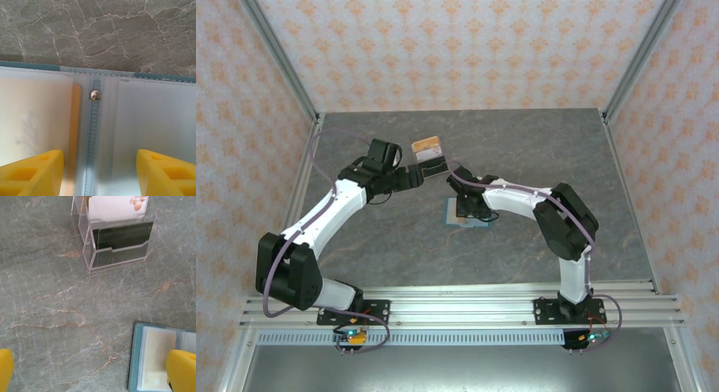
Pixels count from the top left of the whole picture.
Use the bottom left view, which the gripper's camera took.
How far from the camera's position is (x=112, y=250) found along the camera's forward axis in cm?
22.3

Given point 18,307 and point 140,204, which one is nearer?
point 18,307

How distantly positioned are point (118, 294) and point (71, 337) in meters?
0.097

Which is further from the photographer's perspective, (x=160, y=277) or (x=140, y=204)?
(x=160, y=277)

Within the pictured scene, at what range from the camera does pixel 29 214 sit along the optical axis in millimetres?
228

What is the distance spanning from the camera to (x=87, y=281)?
24.6cm

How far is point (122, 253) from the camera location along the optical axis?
23.7 cm

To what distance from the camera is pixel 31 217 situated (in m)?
0.229

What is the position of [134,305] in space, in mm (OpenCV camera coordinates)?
(57, 19, 268)

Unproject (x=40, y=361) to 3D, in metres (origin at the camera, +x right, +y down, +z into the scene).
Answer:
(-0.075, 0.089, 0.213)

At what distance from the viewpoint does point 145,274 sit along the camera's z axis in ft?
0.925

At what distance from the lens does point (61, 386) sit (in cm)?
21.8

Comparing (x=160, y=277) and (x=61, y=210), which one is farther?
(x=160, y=277)

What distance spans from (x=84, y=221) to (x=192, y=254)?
220 millimetres

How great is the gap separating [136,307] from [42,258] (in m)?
0.162

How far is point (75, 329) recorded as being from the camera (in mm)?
233

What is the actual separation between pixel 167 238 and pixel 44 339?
0.882 ft
